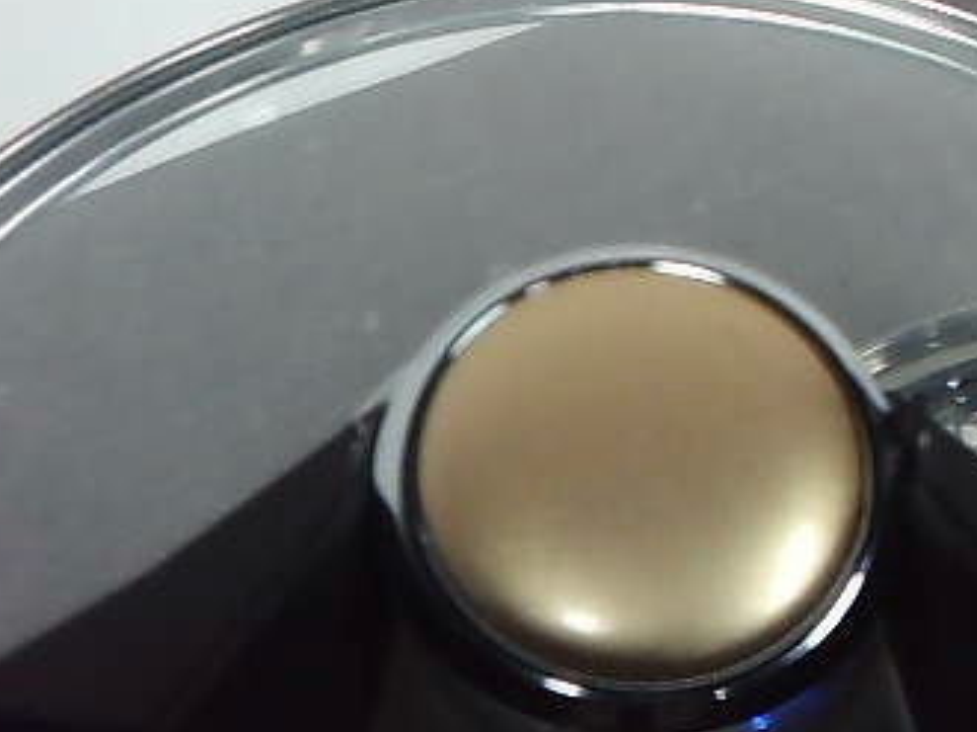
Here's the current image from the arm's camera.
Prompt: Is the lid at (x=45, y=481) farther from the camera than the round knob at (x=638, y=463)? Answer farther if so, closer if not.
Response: farther

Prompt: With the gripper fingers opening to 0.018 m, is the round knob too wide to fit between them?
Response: yes

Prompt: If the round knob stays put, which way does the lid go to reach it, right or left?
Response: right

